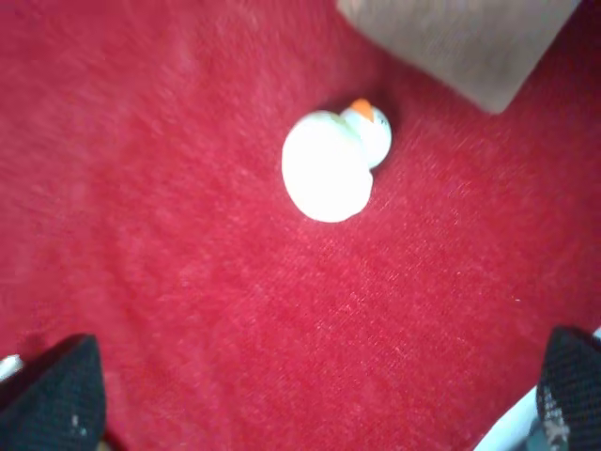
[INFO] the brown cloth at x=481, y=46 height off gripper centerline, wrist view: 5.2 centimeters up
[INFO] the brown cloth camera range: 23.6 centimeters
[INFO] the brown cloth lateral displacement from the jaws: 6.9 centimeters right
